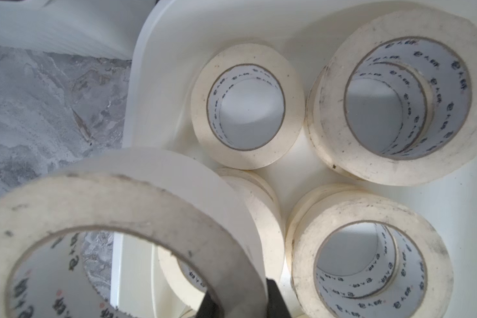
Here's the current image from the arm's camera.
Edge to edge, the roll at x=246, y=105 spans 11.8 cm.
